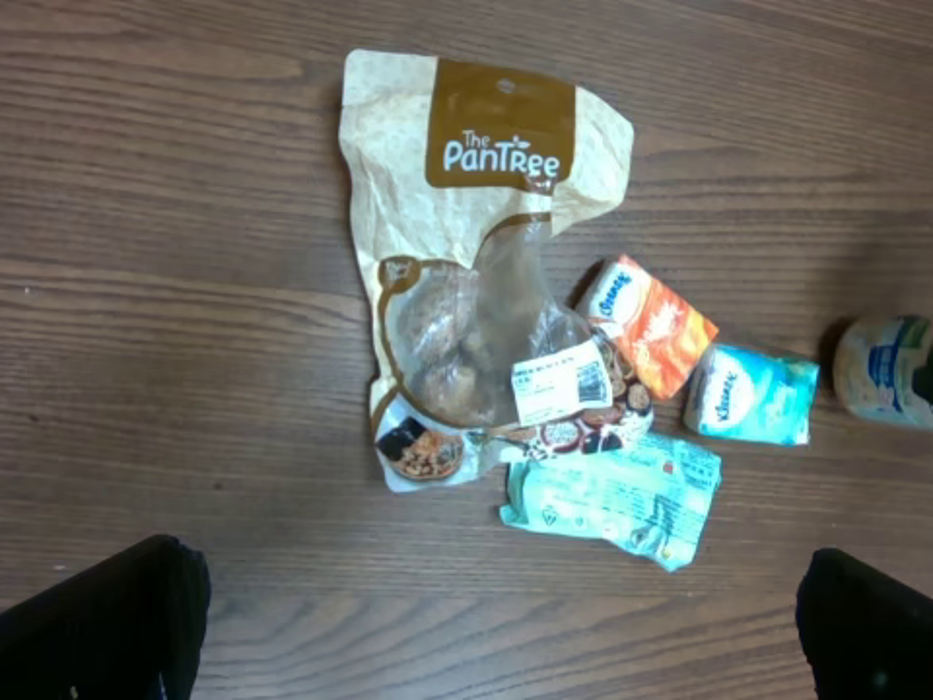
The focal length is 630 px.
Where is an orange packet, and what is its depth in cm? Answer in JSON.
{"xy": [648, 329], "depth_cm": 34.9}
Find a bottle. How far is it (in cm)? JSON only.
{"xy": [881, 366], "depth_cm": 36.7}
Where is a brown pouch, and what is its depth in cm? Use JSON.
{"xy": [477, 216], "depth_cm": 30.1}
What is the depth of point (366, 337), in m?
0.34
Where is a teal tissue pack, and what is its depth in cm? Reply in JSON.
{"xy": [751, 395], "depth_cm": 36.0}
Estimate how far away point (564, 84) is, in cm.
30.6
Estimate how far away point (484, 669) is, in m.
0.35
